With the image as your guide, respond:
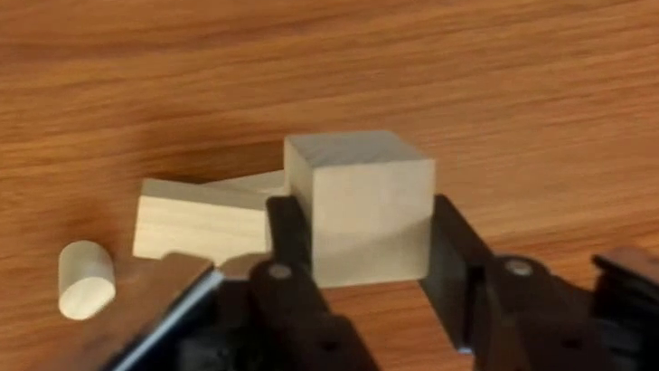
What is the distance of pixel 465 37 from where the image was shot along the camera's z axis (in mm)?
265

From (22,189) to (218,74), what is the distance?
9.7 cm

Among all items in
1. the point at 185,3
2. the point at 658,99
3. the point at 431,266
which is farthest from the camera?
the point at 658,99

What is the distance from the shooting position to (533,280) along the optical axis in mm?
129

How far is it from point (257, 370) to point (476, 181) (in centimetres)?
19.7

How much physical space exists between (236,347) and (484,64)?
0.189 meters

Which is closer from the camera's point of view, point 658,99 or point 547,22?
point 547,22

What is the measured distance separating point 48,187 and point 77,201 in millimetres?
13

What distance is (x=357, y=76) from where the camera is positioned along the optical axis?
0.266m

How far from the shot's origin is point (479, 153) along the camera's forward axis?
0.956 feet

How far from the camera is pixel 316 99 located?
10.56 inches

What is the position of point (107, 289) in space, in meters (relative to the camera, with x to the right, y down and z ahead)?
(-0.093, 0.043, 0.270)

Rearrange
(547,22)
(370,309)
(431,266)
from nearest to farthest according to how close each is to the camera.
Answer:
(431,266) → (547,22) → (370,309)

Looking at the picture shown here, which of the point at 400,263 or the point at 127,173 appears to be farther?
the point at 127,173

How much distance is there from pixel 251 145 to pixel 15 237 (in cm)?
11.2

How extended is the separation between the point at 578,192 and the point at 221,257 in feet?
0.531

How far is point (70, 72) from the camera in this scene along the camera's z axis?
247 millimetres

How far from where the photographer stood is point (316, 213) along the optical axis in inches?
5.81

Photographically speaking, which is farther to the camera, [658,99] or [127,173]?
[658,99]

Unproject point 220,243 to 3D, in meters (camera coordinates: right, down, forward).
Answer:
(-0.043, 0.023, 0.259)

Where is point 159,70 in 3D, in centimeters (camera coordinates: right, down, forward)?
(-6.6, -4.5, 25.2)

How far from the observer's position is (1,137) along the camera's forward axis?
0.255m

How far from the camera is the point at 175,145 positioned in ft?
0.880
